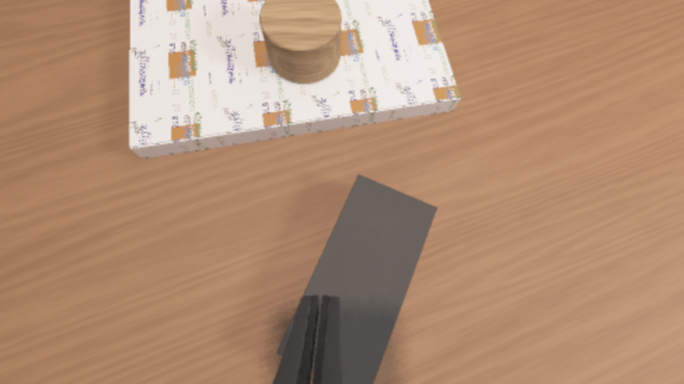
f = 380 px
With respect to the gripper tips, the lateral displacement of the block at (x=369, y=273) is 2.1 centimeters to the right.
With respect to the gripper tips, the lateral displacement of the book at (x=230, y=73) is 7.0 centimeters to the left.
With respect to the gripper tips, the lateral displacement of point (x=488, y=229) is 9.9 centimeters to the right.
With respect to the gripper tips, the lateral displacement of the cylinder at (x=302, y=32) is 1.8 centimeters to the left.
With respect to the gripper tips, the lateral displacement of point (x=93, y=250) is 14.5 centimeters to the left.
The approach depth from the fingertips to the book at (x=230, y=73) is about 15.5 centimeters.
